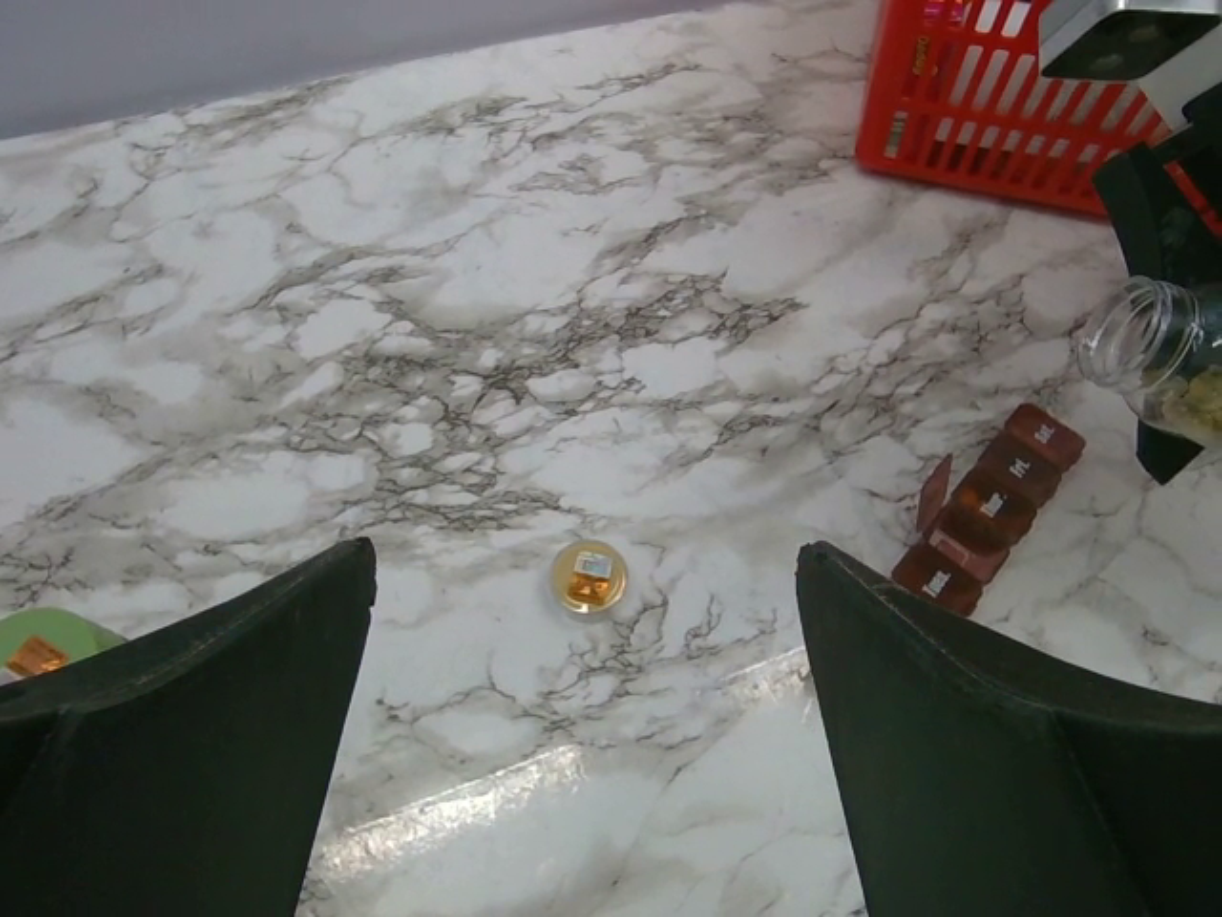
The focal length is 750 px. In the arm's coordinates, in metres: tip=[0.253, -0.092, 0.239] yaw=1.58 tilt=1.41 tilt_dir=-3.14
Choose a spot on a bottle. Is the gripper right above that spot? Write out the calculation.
Bottle: pixel (1152, 344)
Going straight down, the gripper lands at: (599, 760)
Offset right in the picture ≈ 0.177 m
Offset up in the picture ≈ 0.092 m
Picture right, in the arm's axes = (cos(yaw), sin(yaw)) = (cos(1.58), sin(1.58)) = (-0.009, 1.000)
Picture up, in the arm's axes = (-sin(yaw), cos(yaw)) = (-1.000, -0.009)
Move = offset right × picture right + offset up × picture up = 0.177 × (-0.009, 1.000) + 0.092 × (-1.000, -0.009) = (-0.094, 0.176) m
New position = tip + move = (0.253, -0.092) + (-0.094, 0.176) = (0.159, 0.084) m
Length of the move = √((-0.094)² + 0.176²) = 0.200 m
Lined up (within 0.02 m)? 0.200 ≥ 0.02, so no
